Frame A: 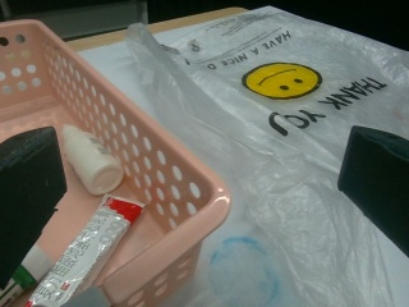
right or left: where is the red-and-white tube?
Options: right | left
left
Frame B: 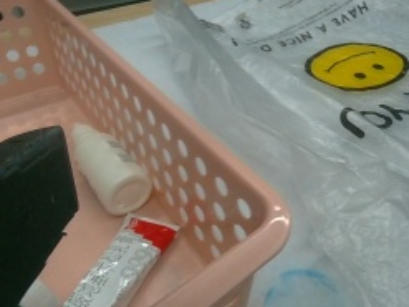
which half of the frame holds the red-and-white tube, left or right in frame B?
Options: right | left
left
